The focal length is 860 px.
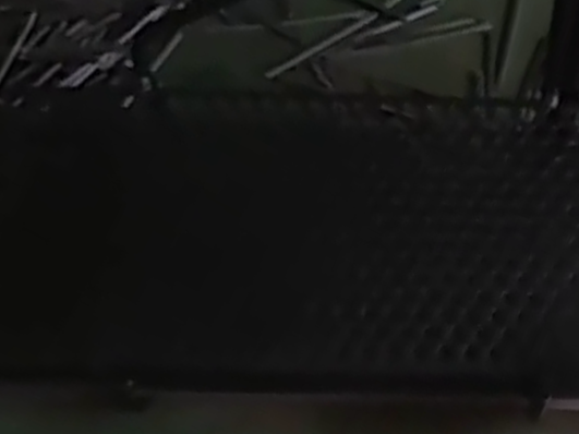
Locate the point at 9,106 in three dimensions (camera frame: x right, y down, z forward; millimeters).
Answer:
(-149, -60, 533)

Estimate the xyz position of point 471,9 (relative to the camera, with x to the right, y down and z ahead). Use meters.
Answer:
(0.115, -0.129, 0.534)

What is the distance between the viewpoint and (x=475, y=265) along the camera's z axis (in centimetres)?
38.3

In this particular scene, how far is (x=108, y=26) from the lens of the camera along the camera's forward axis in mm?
570

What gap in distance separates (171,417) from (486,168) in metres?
0.216

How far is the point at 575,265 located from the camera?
14.63 inches

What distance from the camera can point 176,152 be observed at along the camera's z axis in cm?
44.8

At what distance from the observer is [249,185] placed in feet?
1.408

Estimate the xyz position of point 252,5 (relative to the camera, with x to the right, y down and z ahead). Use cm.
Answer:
(-1.7, -12.7, 54.9)

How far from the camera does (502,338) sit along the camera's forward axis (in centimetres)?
36.6

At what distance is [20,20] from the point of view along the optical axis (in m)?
0.568

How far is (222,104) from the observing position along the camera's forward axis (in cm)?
44.9

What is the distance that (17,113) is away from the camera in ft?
1.730

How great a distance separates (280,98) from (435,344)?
14.9cm
